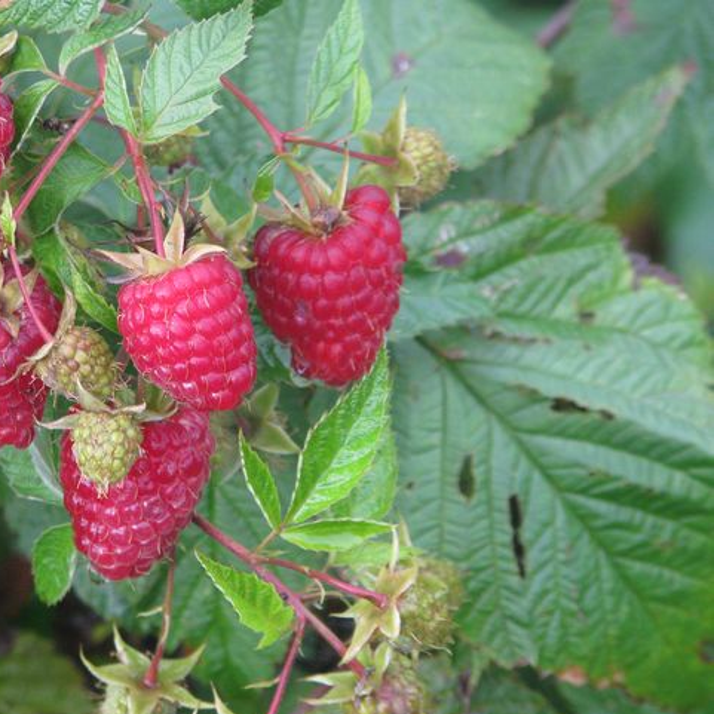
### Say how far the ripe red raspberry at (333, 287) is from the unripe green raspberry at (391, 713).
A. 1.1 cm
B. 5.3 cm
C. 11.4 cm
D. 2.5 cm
B

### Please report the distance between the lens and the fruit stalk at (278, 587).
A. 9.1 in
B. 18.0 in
A

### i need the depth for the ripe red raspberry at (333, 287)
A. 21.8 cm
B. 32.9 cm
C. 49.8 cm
A

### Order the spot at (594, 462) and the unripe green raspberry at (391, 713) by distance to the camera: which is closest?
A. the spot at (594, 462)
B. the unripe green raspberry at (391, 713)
B

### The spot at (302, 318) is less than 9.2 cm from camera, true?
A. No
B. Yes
A

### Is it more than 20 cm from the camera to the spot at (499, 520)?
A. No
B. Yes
B

